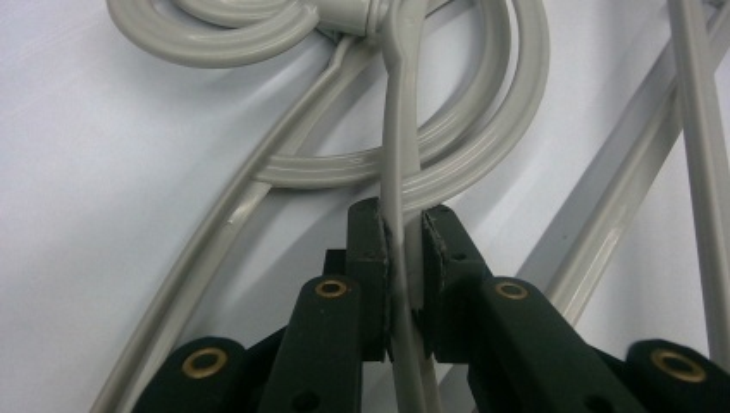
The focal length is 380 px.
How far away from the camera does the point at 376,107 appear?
118mm

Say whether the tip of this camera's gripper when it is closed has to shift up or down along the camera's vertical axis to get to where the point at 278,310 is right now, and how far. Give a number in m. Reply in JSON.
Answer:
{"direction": "down", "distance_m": 0.022}

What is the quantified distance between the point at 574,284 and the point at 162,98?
140 mm

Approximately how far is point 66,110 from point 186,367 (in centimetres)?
11.2

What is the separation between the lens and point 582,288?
10.2 cm

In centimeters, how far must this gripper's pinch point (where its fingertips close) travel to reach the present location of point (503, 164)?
4.7

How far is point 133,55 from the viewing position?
0.425ft

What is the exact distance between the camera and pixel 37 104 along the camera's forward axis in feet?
0.395

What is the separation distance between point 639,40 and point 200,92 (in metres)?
0.178

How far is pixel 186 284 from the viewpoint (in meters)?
0.083

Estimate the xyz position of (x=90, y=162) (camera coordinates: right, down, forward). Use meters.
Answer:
(-0.086, -0.014, 0.115)

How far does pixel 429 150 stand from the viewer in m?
0.100

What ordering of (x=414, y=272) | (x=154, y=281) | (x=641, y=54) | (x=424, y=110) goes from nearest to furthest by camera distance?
(x=414, y=272) → (x=154, y=281) → (x=424, y=110) → (x=641, y=54)

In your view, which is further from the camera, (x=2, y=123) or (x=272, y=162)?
(x=2, y=123)

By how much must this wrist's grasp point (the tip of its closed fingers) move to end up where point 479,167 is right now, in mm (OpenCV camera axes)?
(19, -17, -20)

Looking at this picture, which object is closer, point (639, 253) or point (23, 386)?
point (23, 386)

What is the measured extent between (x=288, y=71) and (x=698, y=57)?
14.2cm

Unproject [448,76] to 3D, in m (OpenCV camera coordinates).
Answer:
(0.030, -0.048, 0.137)

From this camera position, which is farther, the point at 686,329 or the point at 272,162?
the point at 686,329

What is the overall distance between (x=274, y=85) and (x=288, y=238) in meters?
0.056

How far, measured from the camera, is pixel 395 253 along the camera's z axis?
8.3 centimetres

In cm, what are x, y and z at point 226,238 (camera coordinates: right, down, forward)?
(-3.3, 0.7, 8.8)

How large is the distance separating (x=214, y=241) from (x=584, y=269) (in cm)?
9.9

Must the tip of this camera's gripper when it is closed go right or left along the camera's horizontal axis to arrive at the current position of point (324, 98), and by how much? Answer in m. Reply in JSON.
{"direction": "left", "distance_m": 0.021}

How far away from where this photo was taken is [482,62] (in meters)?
0.115

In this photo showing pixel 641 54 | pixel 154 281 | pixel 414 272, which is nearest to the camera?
pixel 414 272

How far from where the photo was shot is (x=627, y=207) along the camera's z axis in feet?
0.376
